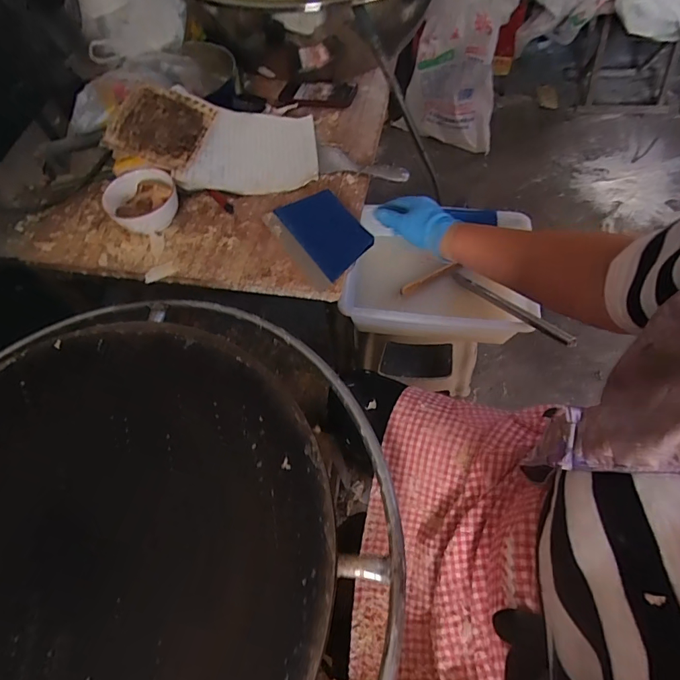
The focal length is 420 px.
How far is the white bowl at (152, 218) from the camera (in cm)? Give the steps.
Endpoints: (101, 202), (178, 202)
Actual size ≈ 13.0 cm
Size in pixels = 178 - 101 = 77 px
Depth = focal length × actual size / size in pixels = 420 × 13.0 / 77 = 70.9 cm
